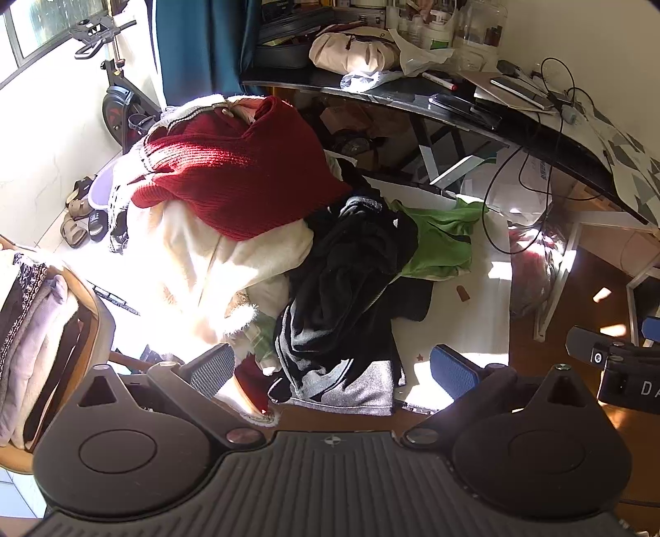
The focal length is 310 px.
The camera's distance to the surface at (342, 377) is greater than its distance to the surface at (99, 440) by 43.1 centimetres.
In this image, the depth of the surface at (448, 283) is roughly 59.3 centimetres.
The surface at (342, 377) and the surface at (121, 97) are 175.5 centimetres apart.
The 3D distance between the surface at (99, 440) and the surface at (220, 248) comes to 41.6 centimetres.
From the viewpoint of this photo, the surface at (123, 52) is 119.2 centimetres away.
